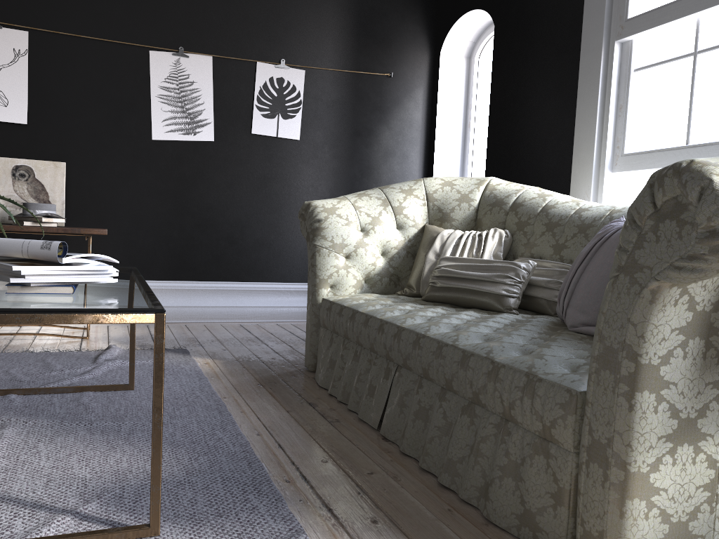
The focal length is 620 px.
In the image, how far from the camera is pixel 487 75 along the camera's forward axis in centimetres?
540

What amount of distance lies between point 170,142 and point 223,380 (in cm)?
241

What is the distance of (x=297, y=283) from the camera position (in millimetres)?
5271

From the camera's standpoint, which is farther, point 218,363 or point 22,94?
point 22,94

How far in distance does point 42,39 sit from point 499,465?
4.37m

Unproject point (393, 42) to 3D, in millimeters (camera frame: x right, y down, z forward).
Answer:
(296, -2081, 5407)

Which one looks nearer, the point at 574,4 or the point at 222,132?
the point at 574,4

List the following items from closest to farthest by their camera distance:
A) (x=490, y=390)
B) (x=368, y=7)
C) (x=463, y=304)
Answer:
(x=490, y=390), (x=463, y=304), (x=368, y=7)

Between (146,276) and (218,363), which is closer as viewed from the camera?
(218,363)

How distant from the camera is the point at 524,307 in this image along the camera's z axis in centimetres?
285

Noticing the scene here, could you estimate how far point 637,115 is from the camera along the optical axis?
3.39m

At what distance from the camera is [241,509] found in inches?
66.3

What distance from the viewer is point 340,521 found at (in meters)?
1.66

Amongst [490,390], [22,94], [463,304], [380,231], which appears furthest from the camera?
[22,94]

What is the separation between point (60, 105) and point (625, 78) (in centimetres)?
377

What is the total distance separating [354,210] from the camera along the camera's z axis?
3473 mm

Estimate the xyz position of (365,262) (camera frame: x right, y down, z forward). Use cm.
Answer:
(3, -11, 343)

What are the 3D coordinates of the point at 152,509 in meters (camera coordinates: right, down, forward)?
(-0.50, 0.55, 1.51)

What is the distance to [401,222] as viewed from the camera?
352 cm

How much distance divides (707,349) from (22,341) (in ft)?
12.4

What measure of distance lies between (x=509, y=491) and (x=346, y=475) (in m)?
0.54

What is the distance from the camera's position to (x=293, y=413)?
8.62 feet

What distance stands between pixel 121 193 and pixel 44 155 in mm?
573
